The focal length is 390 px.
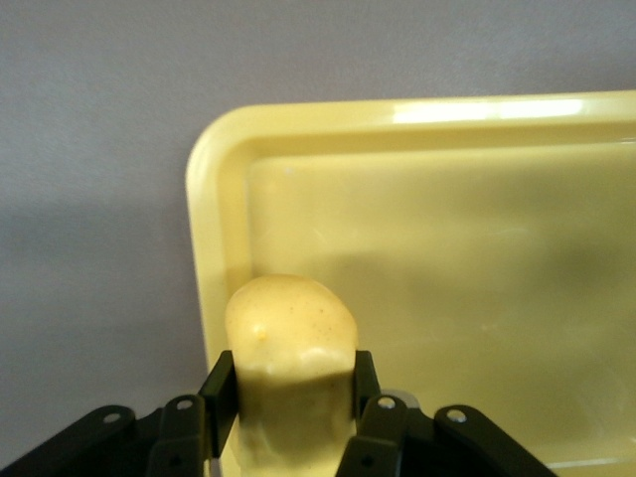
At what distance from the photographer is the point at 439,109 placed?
187 mm

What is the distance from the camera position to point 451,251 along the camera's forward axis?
224mm

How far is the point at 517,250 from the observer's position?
22.6cm

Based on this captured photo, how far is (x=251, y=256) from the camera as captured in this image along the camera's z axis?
219 millimetres

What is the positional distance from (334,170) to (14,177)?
0.568 ft

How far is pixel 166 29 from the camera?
19.5 cm

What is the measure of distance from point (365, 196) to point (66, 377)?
20.8 centimetres

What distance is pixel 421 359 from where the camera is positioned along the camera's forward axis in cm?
23.7

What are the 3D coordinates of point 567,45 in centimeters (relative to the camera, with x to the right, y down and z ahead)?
(13.3, -10.6, 20.5)

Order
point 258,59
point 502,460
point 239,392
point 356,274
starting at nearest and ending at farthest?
1. point 502,460
2. point 239,392
3. point 258,59
4. point 356,274

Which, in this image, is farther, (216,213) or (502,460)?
(216,213)

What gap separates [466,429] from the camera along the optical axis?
0.10 meters

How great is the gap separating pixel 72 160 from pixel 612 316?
32.9 cm

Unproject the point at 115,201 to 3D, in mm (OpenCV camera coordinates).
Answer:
(-113, -23, 211)

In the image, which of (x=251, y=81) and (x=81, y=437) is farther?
(x=251, y=81)

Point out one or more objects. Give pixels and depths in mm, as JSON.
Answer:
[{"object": "pale yellow potato", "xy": [290, 363], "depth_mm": 138}]

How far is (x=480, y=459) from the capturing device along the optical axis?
0.298ft

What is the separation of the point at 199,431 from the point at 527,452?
0.08m
